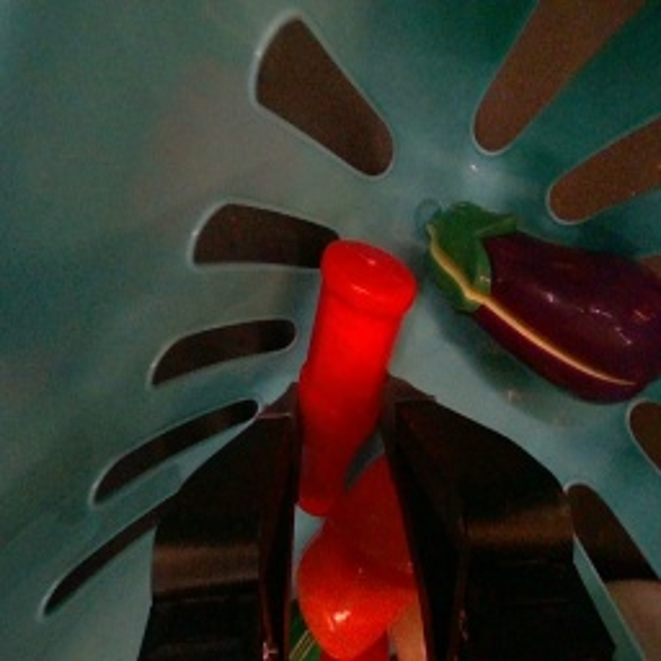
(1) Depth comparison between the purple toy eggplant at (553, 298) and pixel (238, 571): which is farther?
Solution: purple toy eggplant at (553, 298)
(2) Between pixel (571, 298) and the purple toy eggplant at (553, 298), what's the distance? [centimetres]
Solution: 0.5
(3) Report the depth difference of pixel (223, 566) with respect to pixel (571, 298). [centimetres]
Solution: -4.9
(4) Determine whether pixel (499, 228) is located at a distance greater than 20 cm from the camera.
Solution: Nope
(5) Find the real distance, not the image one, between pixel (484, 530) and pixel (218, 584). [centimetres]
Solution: 4.7
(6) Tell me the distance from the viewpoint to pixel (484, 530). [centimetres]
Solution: 7.1
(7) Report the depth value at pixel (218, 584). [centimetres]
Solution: 6.9
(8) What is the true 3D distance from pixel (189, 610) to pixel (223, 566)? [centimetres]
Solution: 0.8
